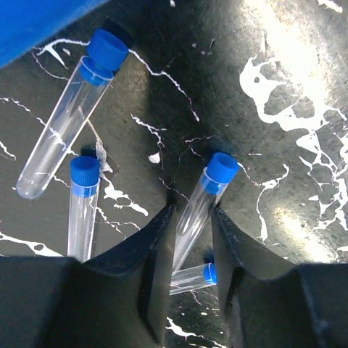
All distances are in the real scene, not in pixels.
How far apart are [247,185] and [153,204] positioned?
49mm

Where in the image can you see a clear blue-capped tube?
(206, 189)

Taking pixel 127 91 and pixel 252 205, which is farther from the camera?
pixel 252 205

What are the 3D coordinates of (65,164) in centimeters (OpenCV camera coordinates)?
(-5.2, -0.4, 14.0)

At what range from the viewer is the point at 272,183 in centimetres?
13.7

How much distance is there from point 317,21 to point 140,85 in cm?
7.0

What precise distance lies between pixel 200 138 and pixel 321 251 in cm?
10.4

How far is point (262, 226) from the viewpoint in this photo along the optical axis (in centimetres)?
15.3

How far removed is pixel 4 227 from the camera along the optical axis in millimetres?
167

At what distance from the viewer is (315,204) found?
5.58 inches

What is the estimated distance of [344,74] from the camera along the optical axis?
10.6 centimetres

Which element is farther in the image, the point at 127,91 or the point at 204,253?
the point at 204,253

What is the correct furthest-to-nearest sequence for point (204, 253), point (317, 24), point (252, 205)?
1. point (204, 253)
2. point (252, 205)
3. point (317, 24)

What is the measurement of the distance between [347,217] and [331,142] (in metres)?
0.05

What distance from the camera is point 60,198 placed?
0.15 metres

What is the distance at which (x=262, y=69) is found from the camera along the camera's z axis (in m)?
0.11

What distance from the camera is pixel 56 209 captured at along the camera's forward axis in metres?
0.16

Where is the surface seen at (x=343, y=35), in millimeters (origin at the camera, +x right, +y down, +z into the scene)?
(62, -51, 99)
